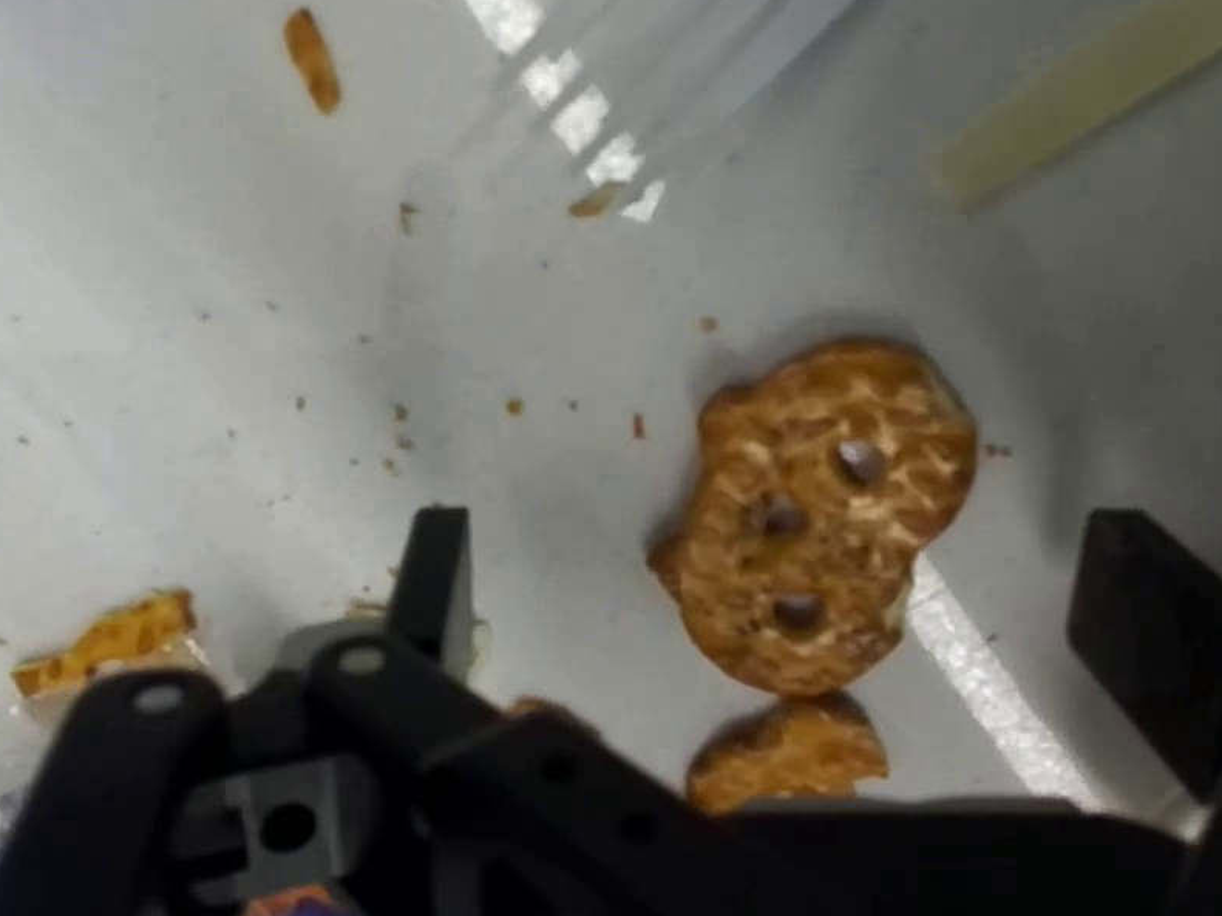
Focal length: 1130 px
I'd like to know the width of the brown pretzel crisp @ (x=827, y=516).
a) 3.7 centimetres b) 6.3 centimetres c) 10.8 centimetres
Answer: a) 3.7 centimetres
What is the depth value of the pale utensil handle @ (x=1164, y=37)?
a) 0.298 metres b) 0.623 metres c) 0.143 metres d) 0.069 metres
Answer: c) 0.143 metres
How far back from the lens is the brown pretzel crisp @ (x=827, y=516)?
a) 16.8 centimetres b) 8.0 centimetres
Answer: a) 16.8 centimetres
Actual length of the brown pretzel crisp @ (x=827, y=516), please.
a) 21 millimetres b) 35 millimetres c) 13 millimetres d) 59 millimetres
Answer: d) 59 millimetres
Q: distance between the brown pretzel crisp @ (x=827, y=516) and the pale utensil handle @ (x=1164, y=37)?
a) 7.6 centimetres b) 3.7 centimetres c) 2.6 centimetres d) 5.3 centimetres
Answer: a) 7.6 centimetres
